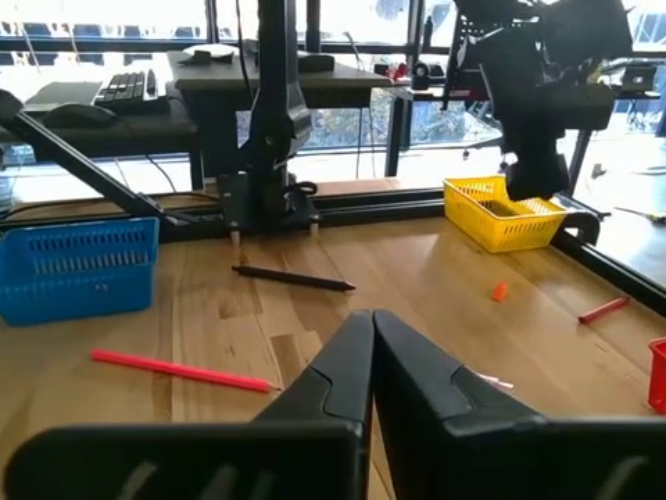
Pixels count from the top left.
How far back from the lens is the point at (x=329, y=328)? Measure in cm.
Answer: 43.9
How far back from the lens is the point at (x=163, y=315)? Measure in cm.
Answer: 44.7
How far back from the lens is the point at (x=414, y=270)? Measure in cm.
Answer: 54.5
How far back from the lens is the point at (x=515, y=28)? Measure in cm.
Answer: 45.4
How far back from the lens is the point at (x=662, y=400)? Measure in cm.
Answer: 35.0
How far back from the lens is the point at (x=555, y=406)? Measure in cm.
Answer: 36.0
